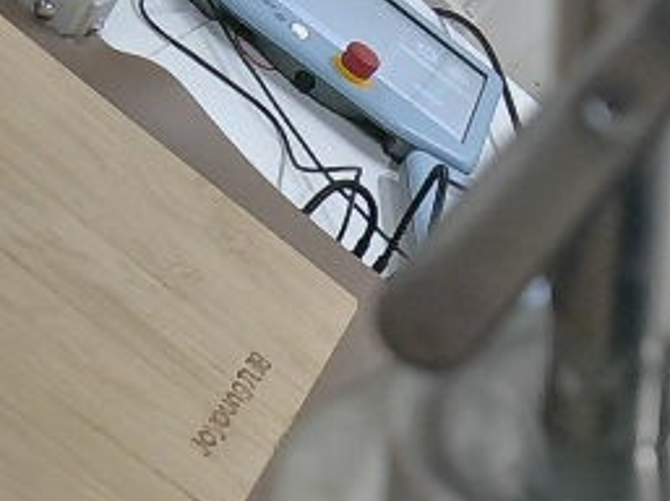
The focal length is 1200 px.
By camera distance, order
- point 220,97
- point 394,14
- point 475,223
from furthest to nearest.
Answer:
point 394,14, point 220,97, point 475,223

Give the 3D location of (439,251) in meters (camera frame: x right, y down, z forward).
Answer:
(0.011, 0.000, 0.125)

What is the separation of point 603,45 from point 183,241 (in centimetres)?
41.1

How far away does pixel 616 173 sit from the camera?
11.9 cm

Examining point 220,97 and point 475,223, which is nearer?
point 475,223

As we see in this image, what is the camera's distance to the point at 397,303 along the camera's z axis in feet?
0.42

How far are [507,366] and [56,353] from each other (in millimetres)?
301

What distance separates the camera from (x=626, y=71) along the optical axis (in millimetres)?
116

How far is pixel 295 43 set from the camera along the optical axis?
94.3 centimetres

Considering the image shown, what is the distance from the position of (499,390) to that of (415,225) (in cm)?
71.6

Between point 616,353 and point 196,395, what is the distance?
336 mm

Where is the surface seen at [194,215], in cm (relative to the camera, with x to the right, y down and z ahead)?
(-6.0, -1.5, 53.6)

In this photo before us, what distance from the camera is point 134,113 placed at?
0.58 m

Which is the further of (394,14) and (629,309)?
(394,14)

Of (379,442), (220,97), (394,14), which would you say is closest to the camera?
(379,442)

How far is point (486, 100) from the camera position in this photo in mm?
1094

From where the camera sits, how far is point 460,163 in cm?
97.0

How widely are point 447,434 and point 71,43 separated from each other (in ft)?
1.59

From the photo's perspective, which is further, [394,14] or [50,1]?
[394,14]

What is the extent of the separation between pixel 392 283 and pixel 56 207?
1.216ft

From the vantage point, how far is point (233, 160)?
0.61 metres

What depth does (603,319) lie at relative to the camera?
0.430 ft

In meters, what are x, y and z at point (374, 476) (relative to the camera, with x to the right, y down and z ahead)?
(0.005, 0.028, 0.149)
